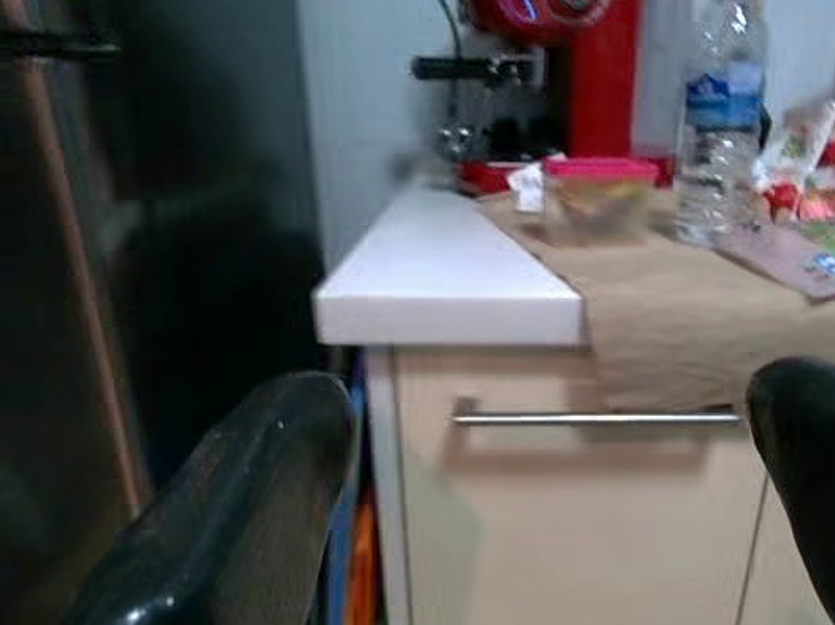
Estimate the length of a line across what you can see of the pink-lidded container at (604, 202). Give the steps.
Actual size ≈ 8.3 cm
Edge pixels: (545, 202), (650, 202)
Size in the image = 650 − 545 = 105 px
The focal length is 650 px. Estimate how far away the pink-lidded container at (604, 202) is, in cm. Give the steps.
Distance from the camera = focal length × actual size / size in the image = 650 × 8.3 / 105 = 51.4 cm
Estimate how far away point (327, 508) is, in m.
0.089
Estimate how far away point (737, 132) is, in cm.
52.2
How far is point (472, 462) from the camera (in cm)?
45.7
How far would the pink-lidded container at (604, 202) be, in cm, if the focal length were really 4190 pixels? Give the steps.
Distance from the camera = focal length × actual size / size in the image = 4190 × 8.3 / 105 = 331.2 cm
